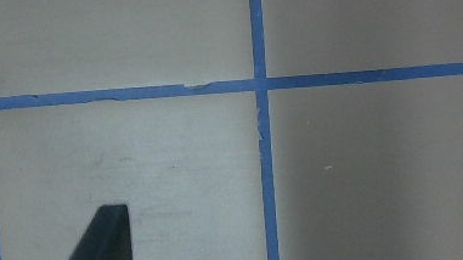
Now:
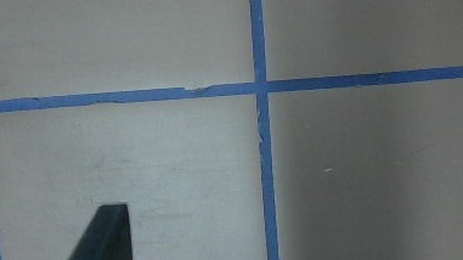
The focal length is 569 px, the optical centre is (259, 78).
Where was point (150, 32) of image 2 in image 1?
[149, 29]
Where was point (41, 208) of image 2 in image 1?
[40, 206]
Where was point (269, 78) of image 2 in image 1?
[268, 75]
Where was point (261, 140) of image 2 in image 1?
[261, 137]
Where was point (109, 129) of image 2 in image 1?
[109, 126]
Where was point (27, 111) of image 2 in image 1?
[26, 108]
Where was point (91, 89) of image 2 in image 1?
[90, 86]
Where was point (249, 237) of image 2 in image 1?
[249, 235]
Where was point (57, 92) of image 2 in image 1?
[56, 90]
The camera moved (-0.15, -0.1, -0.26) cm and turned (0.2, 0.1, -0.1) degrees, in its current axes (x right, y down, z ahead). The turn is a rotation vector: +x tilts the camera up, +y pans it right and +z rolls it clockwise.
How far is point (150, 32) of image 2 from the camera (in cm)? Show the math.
Same point in image 1: (149, 29)
Lens distortion: small
Without the rotation = (149, 29) rotated by (-0.2, -0.1, 0.1) degrees = (148, 31)
Disparity in x = 148 - 150 = -2 px, too small to triangulate
Estimated depth: about 46.9 cm
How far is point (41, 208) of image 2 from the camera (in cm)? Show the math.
Same point in image 1: (40, 206)
Lens distortion: small
Without the rotation = (40, 206) rotated by (-0.2, -0.1, 0.1) degrees = (38, 208)
Disparity in x = 38 - 41 = -3 px, too small to triangulate
Estimated depth: about 48.7 cm
